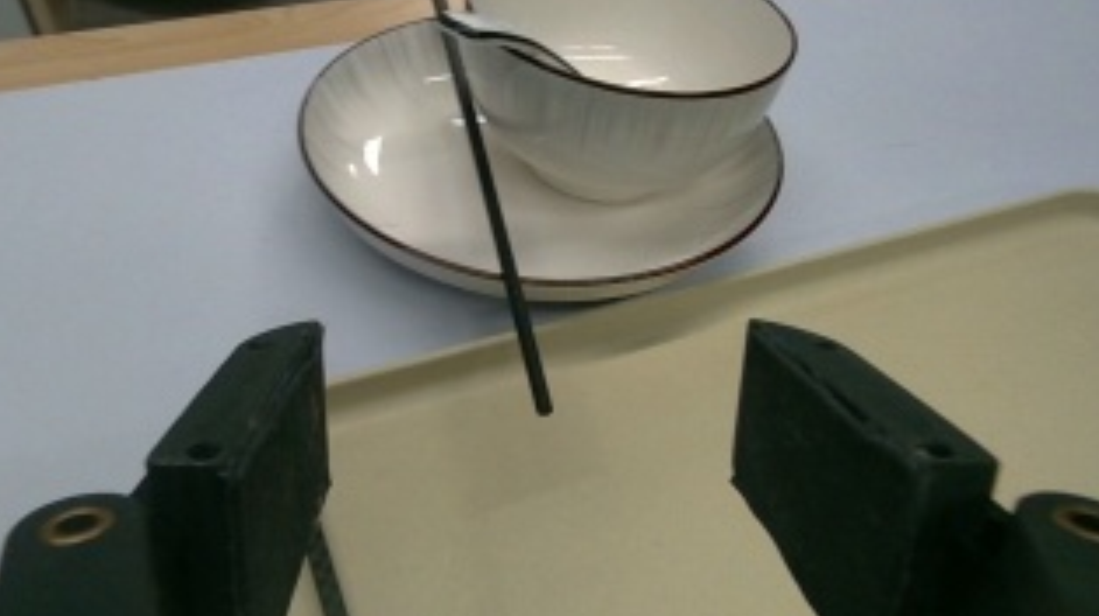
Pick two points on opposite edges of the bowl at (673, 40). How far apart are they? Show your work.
Physical span ≈ 10.1 cm
Edge pixels: (462, 56), (774, 95)
Apparent span = √((774 - 462)² + (95 - 56)²) = 314 px
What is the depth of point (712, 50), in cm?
28.9
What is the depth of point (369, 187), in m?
0.290
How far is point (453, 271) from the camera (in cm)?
22.9
